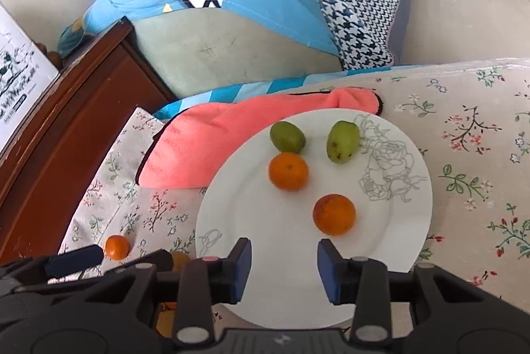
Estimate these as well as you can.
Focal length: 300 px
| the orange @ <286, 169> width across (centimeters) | 3.5 |
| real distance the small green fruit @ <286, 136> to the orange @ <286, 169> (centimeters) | 3.8 |
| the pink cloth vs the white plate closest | white plate |
